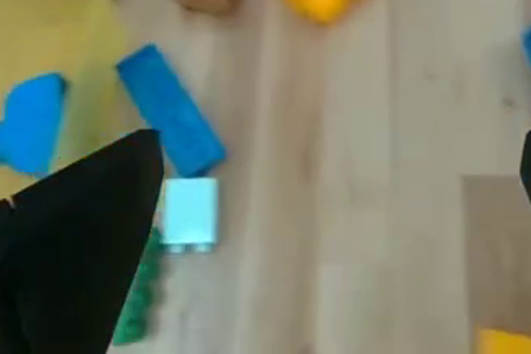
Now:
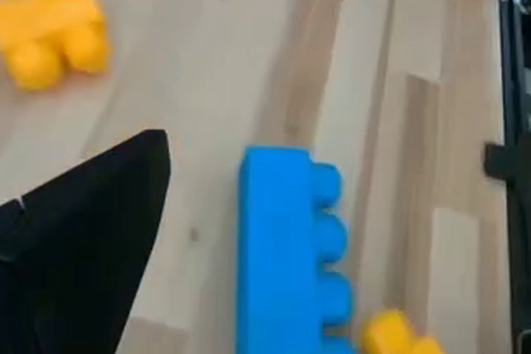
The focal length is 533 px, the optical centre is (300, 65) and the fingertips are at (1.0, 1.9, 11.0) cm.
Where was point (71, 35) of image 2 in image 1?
out of view
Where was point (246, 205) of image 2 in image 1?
out of view
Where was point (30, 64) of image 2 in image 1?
[324, 2]
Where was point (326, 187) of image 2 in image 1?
out of view
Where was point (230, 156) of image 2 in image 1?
[512, 31]
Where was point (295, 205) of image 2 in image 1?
out of view
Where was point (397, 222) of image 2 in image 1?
out of view
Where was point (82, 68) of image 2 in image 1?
out of view
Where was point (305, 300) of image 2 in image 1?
out of view
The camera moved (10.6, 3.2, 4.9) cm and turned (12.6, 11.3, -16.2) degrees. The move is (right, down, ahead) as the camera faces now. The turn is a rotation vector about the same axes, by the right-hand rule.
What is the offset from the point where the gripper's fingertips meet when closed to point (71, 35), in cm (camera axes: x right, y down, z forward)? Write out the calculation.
In image 1: out of view, so can't triangulate
Depth by eye ≈ 32.4 cm
Right of the camera = (x - centre x) × depth / focal length = (71 - 300) × 32.4 / 533 = -13.9 cm
Down from the camera = (y - centre y) × depth / focal length = (35 - 65) × 32.4 / 533 = -1.8 cm
From the fingertips = (right, down, depth) - fingertips = (-13.9, -1.8, 32.4) - (1.0, 1.9, 11.0) = (-14.9, -3.7, 21.4) cm
Would the fingertips close on that exact spot? no
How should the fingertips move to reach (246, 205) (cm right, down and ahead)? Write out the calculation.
In image 1: out of view, so can't triangulate
Depth by eye ≈ 29.0 cm
Right of the camera = (x - centre x) × depth / focal length = (246 - 300) × 29.0 / 533 = -2.9 cm
Down from the camera = (y - centre y) × depth / focal length = (205 - 65) × 29.0 / 533 = 7.6 cm
From the fingertips = (right, down, depth) - fingertips = (-2.9, 7.6, 29.0) - (1.0, 1.9, 11.0) = (-3.9, 5.7, 18.0) cm
Would the fingertips close on that exact spot? no
